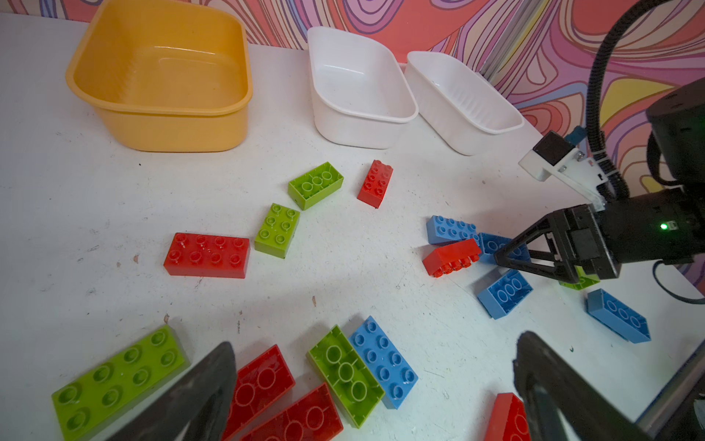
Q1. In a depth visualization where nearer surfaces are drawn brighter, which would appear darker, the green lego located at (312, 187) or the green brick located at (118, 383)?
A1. The green lego

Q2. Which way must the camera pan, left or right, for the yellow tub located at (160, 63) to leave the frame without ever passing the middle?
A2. Right

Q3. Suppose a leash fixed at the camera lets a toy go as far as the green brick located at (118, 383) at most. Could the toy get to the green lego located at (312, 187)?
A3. No

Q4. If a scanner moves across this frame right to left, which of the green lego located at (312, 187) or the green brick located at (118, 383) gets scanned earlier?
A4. The green lego

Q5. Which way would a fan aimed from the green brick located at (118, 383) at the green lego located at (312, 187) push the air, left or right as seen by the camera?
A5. Right

